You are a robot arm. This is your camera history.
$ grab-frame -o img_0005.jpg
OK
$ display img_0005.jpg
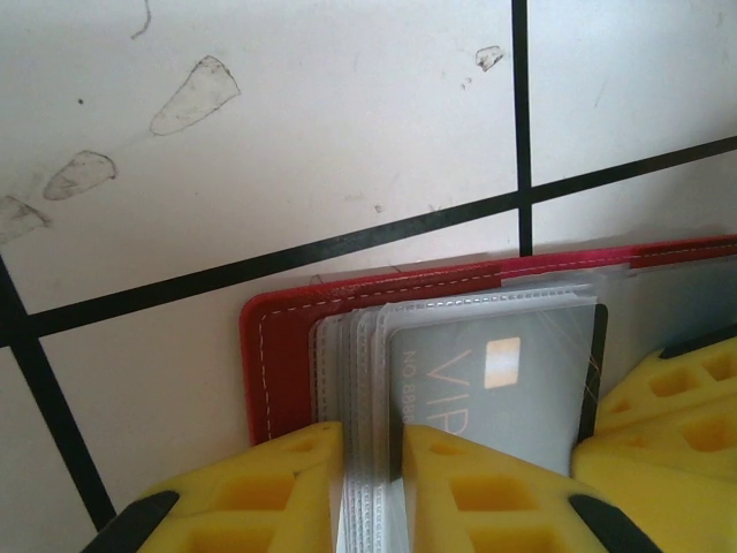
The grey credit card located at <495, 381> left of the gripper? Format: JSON {"estimate": false}
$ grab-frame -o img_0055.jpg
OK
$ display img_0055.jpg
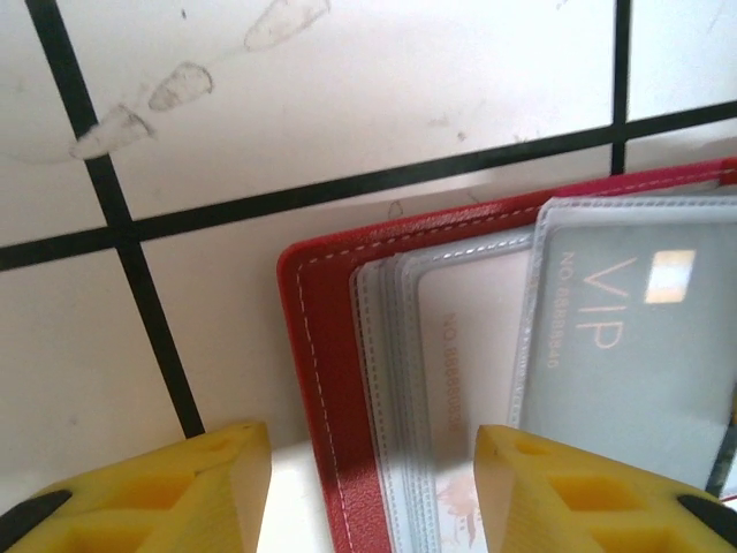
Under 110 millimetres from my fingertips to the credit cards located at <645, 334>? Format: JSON {"estimate": true}
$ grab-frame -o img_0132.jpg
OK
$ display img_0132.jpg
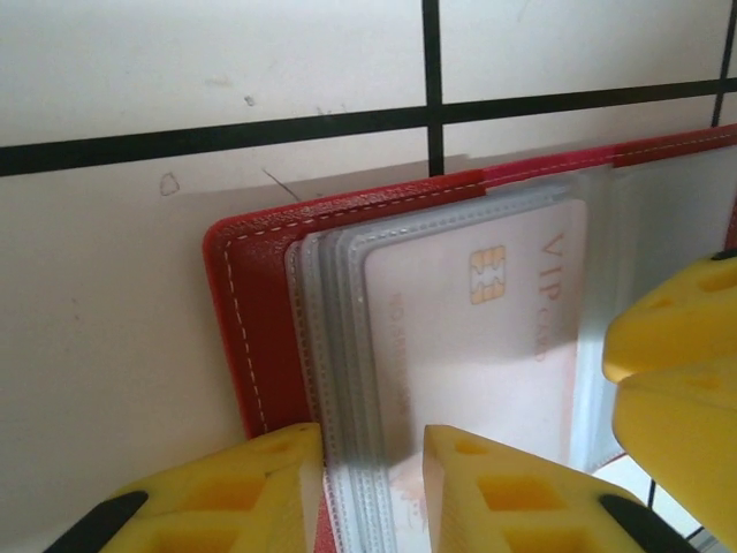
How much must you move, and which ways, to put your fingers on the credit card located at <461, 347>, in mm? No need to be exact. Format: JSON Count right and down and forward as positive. {"right_mm": 19, "down_mm": -17, "forward_mm": 11}
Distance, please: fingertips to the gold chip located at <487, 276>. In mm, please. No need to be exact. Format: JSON {"estimate_mm": 42}
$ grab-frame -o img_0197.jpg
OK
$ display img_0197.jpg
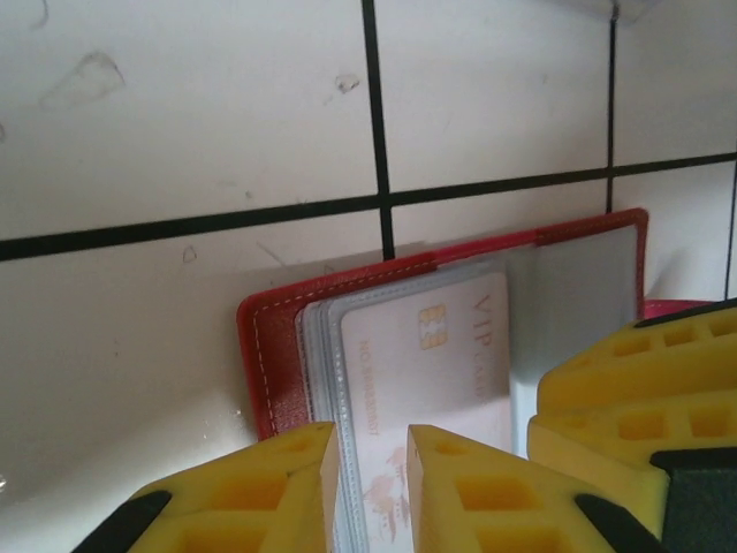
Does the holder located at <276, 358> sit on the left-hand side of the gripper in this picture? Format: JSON {"estimate": true}
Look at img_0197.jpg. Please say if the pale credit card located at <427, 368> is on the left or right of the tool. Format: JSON {"estimate": "right"}
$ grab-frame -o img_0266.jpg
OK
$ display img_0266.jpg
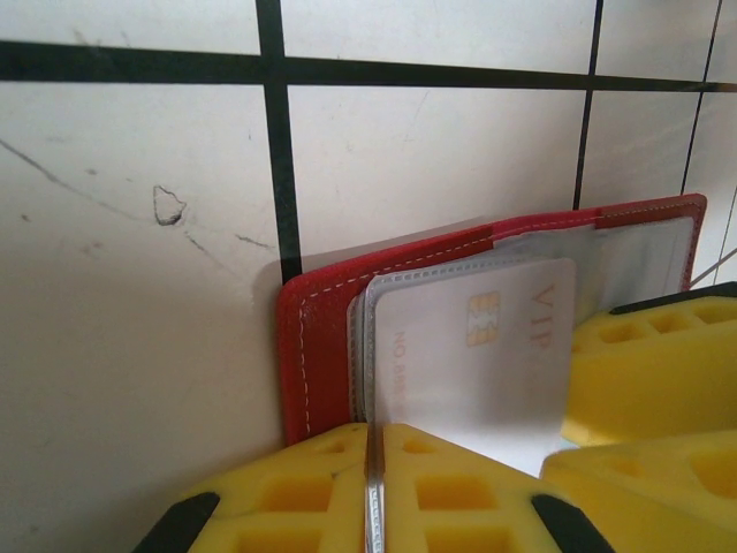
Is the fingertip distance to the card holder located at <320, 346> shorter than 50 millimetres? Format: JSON {"estimate": true}
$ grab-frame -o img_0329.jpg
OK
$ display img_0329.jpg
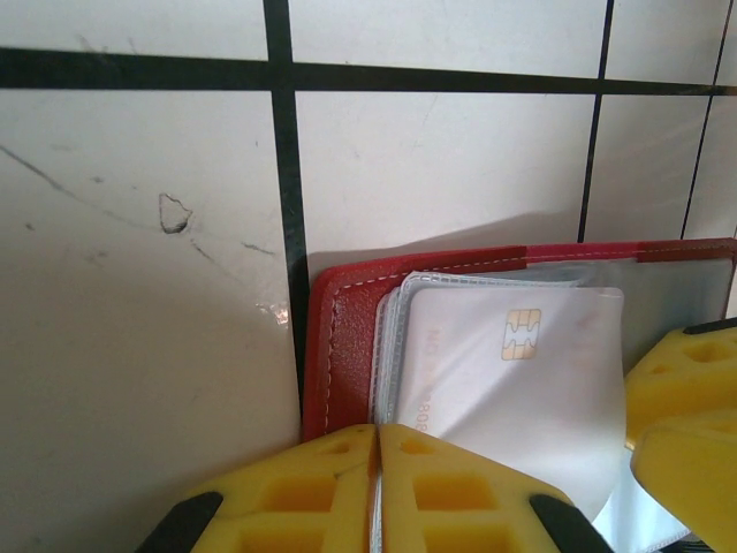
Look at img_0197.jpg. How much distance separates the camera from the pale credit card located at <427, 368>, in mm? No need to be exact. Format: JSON {"estimate_mm": 126}
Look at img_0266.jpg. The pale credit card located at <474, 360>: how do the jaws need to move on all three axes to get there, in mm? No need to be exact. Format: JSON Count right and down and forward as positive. {"right_mm": 22, "down_mm": -12, "forward_mm": 13}
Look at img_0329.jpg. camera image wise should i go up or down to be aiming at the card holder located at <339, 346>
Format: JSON {"estimate": "up"}
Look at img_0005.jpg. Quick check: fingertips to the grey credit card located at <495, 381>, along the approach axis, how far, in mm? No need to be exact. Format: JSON {"estimate_mm": 10}
